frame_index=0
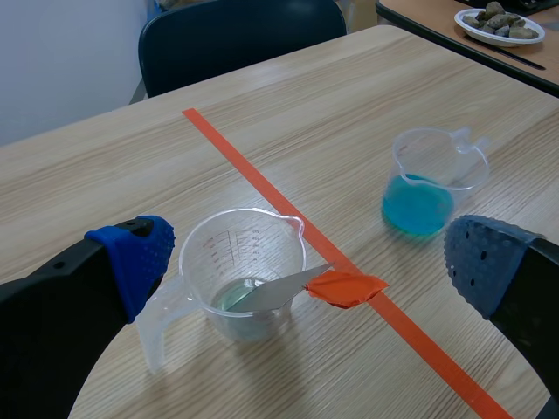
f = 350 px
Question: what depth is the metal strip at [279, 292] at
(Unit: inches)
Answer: 9.1 inches

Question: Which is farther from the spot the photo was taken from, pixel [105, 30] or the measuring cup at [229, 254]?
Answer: pixel [105, 30]

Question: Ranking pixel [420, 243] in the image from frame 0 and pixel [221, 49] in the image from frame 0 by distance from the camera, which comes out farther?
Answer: pixel [221, 49] in the image from frame 0

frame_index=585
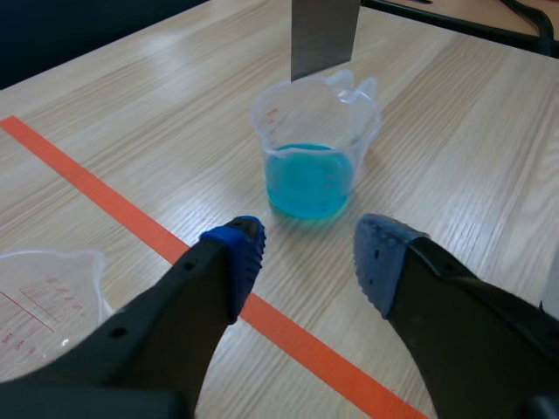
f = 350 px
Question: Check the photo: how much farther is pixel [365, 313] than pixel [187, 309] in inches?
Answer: 5.7 inches

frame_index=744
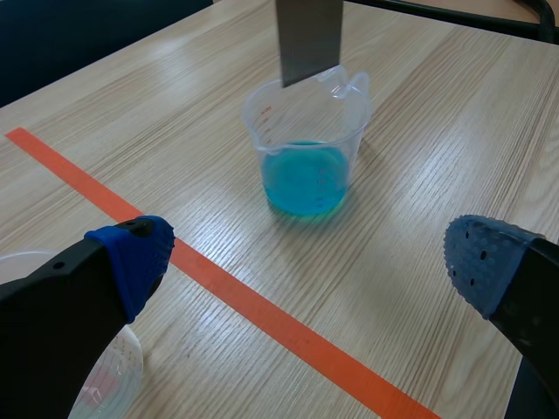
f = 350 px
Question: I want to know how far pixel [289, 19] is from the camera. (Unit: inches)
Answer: 7.3 inches

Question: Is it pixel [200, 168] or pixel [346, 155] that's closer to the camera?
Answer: pixel [346, 155]

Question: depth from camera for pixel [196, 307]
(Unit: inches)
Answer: 9.5 inches

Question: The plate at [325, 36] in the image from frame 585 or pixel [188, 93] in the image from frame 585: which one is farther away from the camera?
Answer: pixel [188, 93] in the image from frame 585

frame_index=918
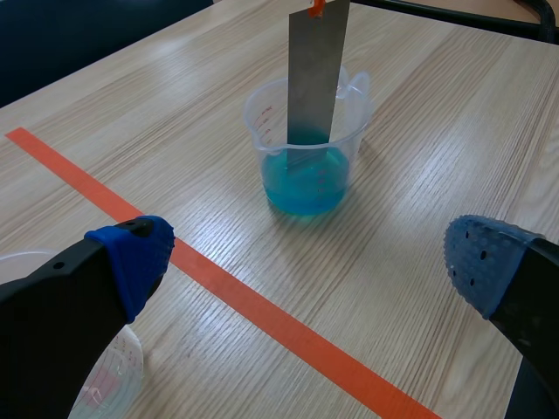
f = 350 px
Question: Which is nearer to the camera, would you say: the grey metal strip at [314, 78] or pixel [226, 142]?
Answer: the grey metal strip at [314, 78]

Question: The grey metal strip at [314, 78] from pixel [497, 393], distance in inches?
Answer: 8.6 inches

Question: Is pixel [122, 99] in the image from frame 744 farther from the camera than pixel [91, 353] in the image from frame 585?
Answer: yes

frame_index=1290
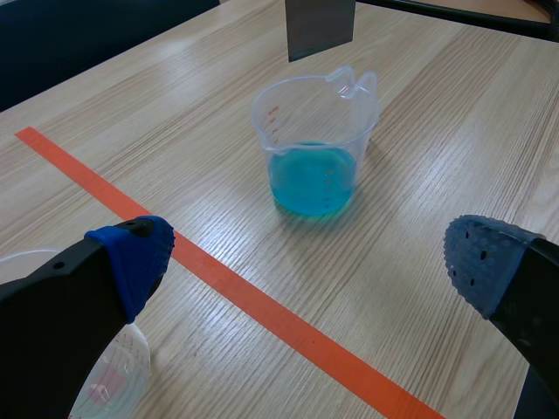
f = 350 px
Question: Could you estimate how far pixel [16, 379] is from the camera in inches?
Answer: 2.6 inches

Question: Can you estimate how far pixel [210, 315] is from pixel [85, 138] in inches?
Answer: 10.9 inches

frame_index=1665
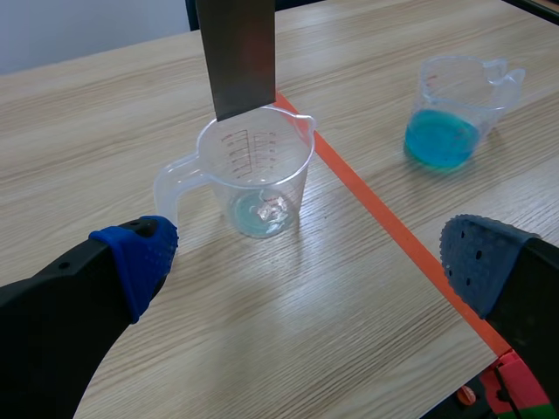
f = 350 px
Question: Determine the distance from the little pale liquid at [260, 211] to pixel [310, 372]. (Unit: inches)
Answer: 5.0 inches

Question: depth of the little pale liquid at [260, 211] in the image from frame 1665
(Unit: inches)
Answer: 10.9 inches

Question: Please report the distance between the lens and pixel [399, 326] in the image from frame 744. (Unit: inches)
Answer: 8.8 inches

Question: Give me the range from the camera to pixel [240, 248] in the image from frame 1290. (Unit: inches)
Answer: 10.7 inches

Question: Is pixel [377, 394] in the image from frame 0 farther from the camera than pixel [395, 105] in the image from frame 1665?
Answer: no

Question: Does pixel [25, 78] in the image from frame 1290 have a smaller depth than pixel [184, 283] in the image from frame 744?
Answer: no

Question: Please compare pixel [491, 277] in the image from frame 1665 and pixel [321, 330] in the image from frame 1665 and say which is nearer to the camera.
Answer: pixel [491, 277] in the image from frame 1665

